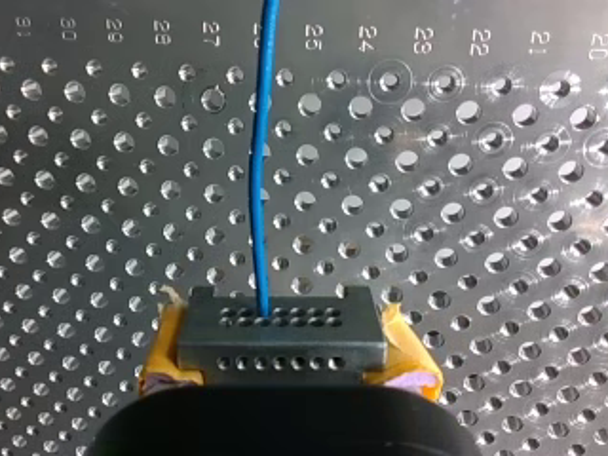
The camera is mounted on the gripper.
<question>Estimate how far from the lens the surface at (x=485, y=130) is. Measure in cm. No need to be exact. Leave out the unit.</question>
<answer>22</answer>
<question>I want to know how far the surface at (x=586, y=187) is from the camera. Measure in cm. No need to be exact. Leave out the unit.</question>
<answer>22</answer>
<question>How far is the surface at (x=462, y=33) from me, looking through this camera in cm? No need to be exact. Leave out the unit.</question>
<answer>21</answer>
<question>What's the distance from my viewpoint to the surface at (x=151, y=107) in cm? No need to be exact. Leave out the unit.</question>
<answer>24</answer>
